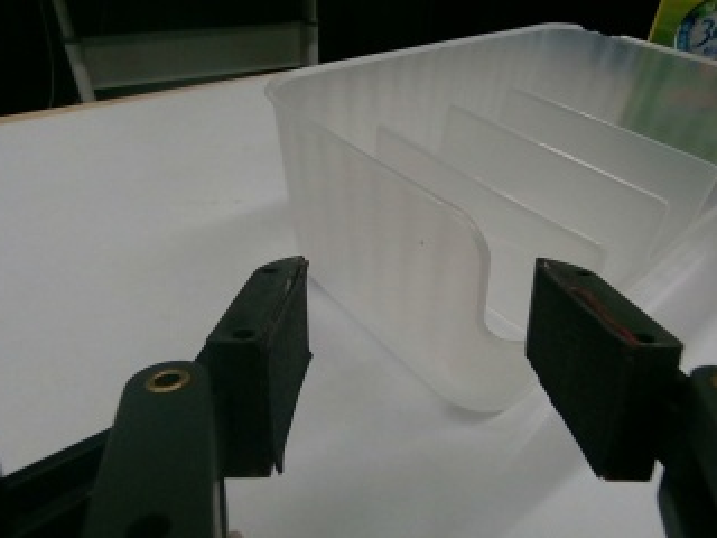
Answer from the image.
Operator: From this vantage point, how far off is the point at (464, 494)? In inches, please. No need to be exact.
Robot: Around 6 inches.
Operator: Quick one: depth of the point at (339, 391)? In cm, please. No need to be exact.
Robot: Around 19 centimeters.
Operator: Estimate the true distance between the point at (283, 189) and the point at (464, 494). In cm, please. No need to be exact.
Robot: Around 21 centimeters.
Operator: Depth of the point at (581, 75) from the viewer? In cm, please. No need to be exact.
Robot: Around 30 centimeters.
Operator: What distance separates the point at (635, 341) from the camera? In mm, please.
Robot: Around 69 millimeters.
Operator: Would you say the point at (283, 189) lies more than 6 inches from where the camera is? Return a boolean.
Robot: True
